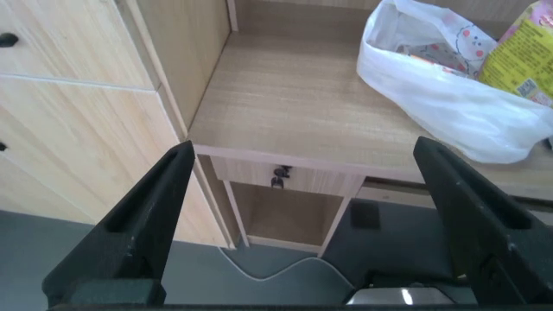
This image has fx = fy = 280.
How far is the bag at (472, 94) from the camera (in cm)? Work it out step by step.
Physical span ~ 32.2 cm
Opposite edges: (370, 15), (534, 143)
Span in pixels = sqrt((534 - 370)**2 + (143 - 15)**2) = 208 px
Distance = focal length * physical span / span in pixels = 280 * 32.2 / 208 = 43.3 cm
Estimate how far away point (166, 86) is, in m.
0.388
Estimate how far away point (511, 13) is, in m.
0.654
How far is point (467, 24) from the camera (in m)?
0.479
